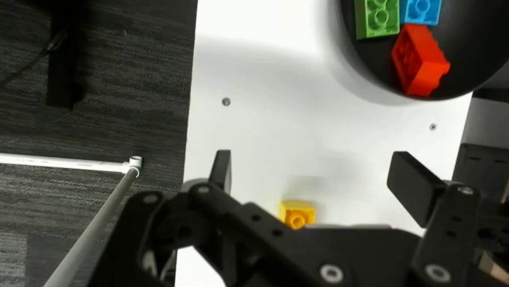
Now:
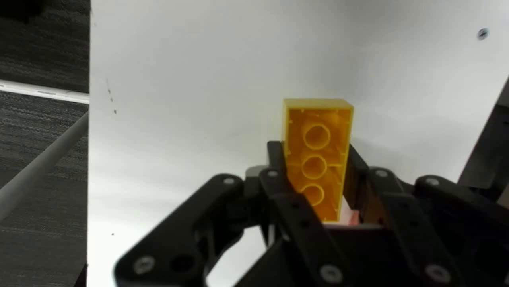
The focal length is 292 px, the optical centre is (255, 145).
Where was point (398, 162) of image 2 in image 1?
[391, 216]
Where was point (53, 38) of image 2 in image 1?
[91, 118]
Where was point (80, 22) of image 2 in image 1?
[113, 104]
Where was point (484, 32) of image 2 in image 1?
[434, 125]
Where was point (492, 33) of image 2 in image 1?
[439, 126]
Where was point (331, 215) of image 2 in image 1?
hidden
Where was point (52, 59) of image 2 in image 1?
[89, 135]
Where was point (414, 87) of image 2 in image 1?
hidden
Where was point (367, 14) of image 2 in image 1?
[354, 123]
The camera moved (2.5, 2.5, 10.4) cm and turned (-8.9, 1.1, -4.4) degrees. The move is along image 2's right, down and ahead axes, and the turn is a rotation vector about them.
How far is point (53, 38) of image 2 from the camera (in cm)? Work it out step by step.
Match in image 1: (91, 118)
Lens distortion: small
Without the rotation = (91, 118) rotated by (8.9, -1.1, 4.4) degrees = (83, 57)
Parallax in x = 83 - 53 = 30 px
Pixels from centre = 83 - 255 = -172 px
Depth = (focal length * move right - pixels from centre * move ahead) / parallax = (292 * 2.5 - (-172) * 10.4) / 30 = (730 - (-1788.8)) / 30 = 2518.8 / 30 = 84.0 cm
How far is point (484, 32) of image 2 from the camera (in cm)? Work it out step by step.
Match in image 1: (434, 125)
Lens distortion: small
Without the rotation = (434, 125) rotated by (8.9, -1.1, 4.4) degrees = (432, 93)
Parallax in y = 93 - 32 = 61 px
Pixels from centre = 93 - 145 = -52 px
Depth = (focal length * move down - pixels from centre * move ahead) / parallax = (292 * 2.5 - (-52) * 10.4) / 61 = (730 - (-540.8)) / 61 = 1270.8 / 61 = 20.8 cm
